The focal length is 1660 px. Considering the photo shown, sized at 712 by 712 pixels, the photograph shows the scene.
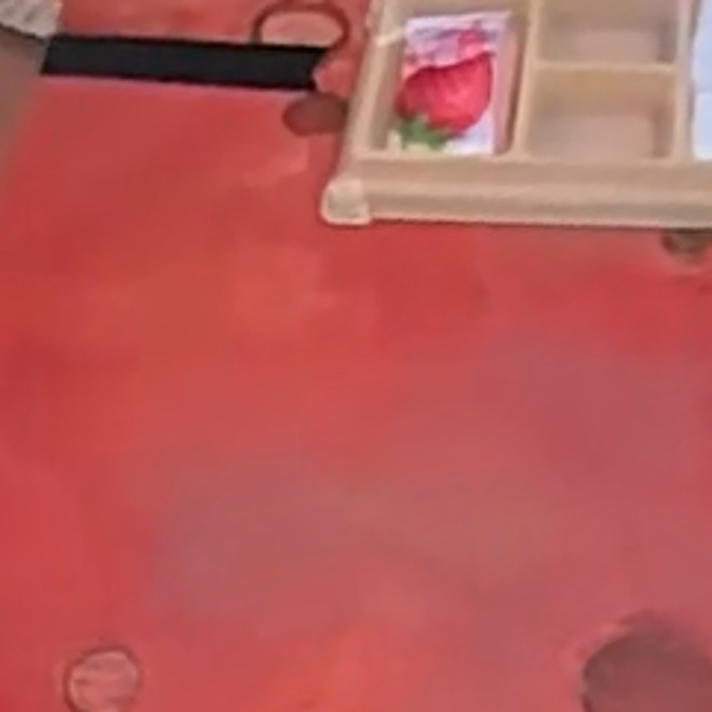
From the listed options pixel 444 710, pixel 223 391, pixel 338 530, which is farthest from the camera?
pixel 223 391

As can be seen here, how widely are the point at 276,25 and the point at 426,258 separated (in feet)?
0.318

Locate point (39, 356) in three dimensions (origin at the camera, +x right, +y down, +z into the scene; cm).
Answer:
(-6.4, 0.0, 33.9)

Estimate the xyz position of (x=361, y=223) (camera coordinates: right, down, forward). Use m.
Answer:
(0.001, -0.028, 0.362)

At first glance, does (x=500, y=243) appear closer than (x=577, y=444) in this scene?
No

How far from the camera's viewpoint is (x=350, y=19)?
16.46 inches

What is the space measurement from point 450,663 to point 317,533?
38mm

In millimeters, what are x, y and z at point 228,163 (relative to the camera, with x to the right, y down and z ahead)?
(-28, -43, 379)

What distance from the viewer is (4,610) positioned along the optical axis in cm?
29.5

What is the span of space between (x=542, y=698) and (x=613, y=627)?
1.8cm

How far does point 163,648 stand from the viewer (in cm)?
28.4

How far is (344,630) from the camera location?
0.931ft

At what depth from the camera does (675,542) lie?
28.8 centimetres

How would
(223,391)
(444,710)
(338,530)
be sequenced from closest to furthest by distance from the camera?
(444,710) → (338,530) → (223,391)

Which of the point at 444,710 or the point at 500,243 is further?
the point at 500,243

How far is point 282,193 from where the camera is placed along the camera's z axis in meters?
0.372

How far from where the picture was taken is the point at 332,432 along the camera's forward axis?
0.317 m

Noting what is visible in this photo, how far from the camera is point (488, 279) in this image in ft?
1.131

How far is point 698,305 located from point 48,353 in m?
0.132

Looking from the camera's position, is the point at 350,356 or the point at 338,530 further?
the point at 350,356

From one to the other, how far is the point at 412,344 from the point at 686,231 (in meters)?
0.065

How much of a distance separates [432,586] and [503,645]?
0.018 m

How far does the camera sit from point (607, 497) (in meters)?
0.297
